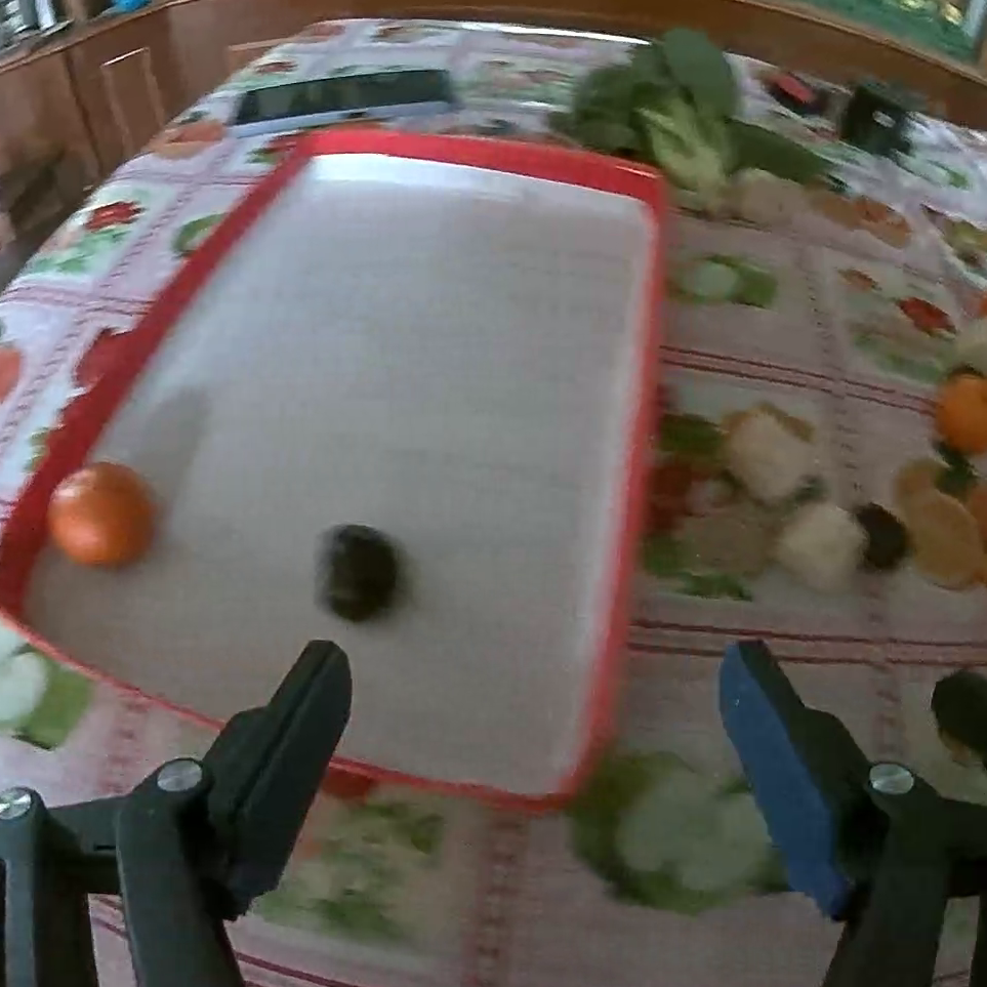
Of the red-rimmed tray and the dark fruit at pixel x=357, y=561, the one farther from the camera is the red-rimmed tray.
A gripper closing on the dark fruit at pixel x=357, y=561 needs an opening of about 2.3 cm.
